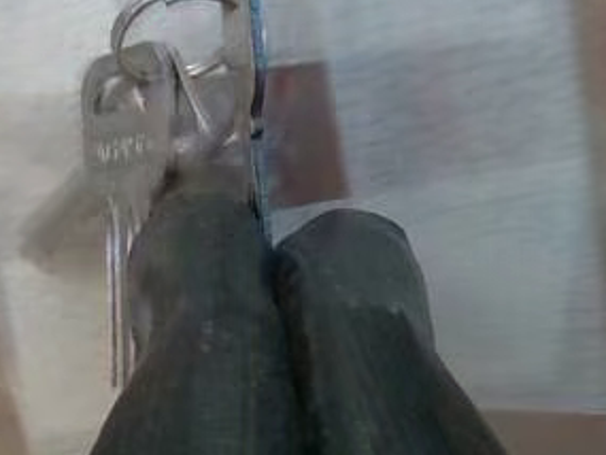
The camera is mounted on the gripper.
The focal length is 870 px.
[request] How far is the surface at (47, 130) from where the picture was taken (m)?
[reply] About 0.137 m
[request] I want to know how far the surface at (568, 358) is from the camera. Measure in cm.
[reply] About 13.6 cm
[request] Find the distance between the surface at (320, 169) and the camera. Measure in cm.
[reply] About 13.2 cm
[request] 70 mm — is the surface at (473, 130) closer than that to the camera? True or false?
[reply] False
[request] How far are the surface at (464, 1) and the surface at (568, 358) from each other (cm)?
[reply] About 5.6 cm
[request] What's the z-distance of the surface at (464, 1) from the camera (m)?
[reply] About 0.123 m
